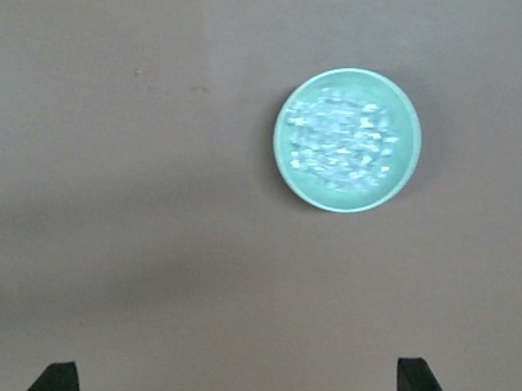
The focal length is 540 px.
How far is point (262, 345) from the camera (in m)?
0.582
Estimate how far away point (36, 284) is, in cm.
56.8
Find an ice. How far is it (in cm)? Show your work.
Location: (344, 135)
Endpoints: (293, 128), (391, 154)
Size in pixels = √((391 - 293)² + (154 - 128)²) = 101 px
Physical size ≈ 10.0 cm
Depth = focal length · physical size / size in pixels = 540 · 10.0 / 101 = 53.5 cm
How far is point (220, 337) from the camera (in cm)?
58.0
